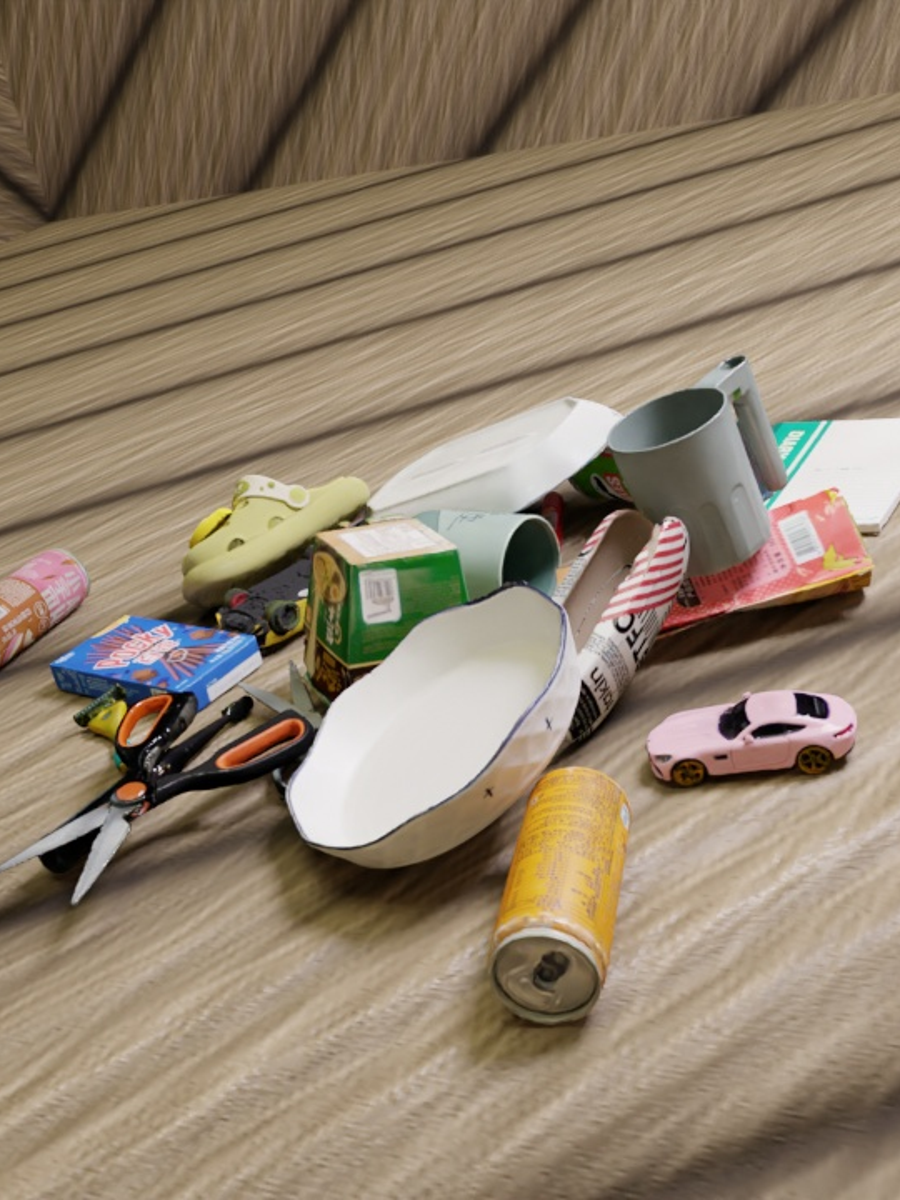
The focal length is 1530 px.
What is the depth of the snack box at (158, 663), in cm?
118.9
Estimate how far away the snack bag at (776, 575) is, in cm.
107.1
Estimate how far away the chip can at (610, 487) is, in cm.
119.5
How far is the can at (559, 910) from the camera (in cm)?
78.5
